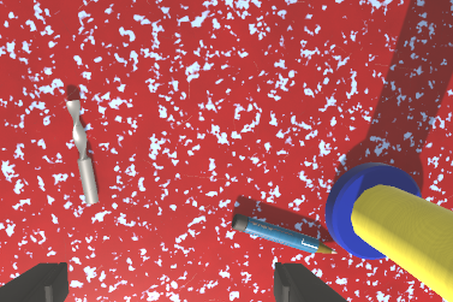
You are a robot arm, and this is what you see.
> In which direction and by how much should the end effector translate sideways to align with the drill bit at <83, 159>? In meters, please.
0.09 meters left
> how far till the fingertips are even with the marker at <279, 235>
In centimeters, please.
28 centimeters
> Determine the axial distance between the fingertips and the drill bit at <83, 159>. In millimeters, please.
258 millimeters
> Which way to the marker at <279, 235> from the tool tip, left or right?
right
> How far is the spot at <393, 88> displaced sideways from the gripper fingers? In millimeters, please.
183 millimeters right
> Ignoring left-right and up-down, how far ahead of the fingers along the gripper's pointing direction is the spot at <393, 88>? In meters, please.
0.31 meters
